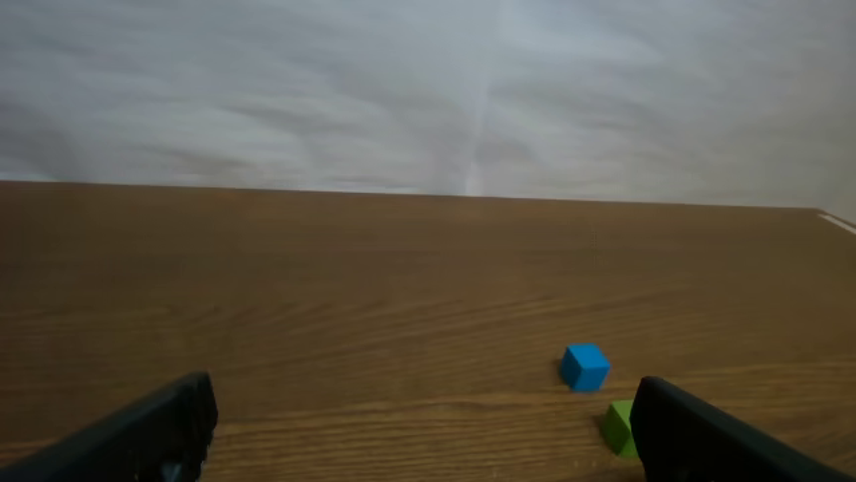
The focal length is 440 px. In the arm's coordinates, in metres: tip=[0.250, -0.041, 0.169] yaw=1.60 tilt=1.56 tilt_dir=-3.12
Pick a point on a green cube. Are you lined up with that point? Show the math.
Green cube: at (617, 433)
Going straight down, the gripper lands: below the image
Offset right in the image ≈ 0.157 m
Offset up in the image ≈ 0.150 m
Image right, in the arm's axes = (cos(yaw), sin(yaw)) = (cos(1.60), sin(1.60)) = (-0.029, 1.000)
Image up, in the arm's axes = (-sin(yaw), cos(yaw)) = (-1.000, -0.029)
Move = offset right × image right + offset up × image up = 0.157 × (-0.029, 1.000) + 0.150 × (-1.000, -0.029) = (-0.155, 0.153) m
Goal = tip + move = (0.250, -0.041) + (-0.155, 0.153) = (0.095, 0.112) m
Distance to move = √((-0.155)² + 0.153²) = 0.218 m
Lined up (within 0.02 m)? 0.218 ≥ 0.02, so no
